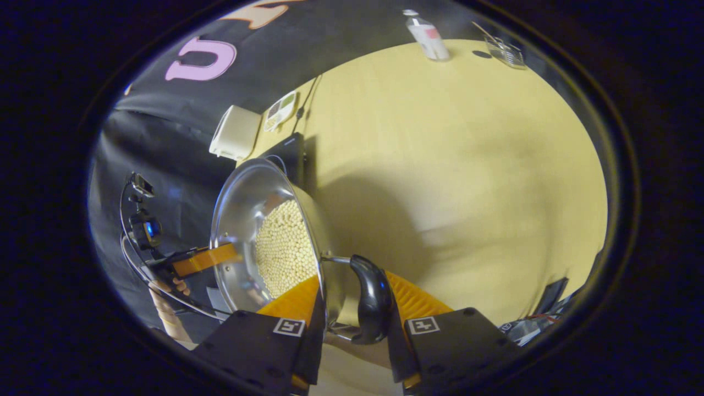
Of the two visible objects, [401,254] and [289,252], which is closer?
[289,252]

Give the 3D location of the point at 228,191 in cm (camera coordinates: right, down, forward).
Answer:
(-20.9, -2.2, 24.4)

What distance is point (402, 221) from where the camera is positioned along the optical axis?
0.265 m

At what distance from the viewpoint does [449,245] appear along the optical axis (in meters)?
0.220

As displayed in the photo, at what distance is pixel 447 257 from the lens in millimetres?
218

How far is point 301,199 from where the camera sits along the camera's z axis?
137mm

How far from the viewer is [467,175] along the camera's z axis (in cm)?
21.7

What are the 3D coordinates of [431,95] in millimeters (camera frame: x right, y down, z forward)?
(151, -233, 255)

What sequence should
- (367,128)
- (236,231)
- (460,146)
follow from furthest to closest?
(367,128) > (236,231) > (460,146)

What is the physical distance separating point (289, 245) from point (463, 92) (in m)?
0.422

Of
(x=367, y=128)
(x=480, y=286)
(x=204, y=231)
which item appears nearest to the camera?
(x=480, y=286)

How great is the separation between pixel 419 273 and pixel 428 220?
0.092m

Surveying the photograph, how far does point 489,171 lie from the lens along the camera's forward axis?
198 millimetres

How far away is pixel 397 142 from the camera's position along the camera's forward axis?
285 mm

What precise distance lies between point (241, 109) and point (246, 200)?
566 millimetres

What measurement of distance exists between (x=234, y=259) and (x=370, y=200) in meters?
0.280

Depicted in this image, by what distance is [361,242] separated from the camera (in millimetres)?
299

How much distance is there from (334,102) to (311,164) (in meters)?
0.201

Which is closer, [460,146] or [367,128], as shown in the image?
[460,146]

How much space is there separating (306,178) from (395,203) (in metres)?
0.224

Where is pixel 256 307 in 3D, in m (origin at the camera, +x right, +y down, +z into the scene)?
(-0.163, 0.201, 0.215)

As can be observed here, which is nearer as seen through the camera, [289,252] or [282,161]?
[289,252]

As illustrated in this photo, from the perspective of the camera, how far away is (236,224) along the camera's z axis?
0.265 metres
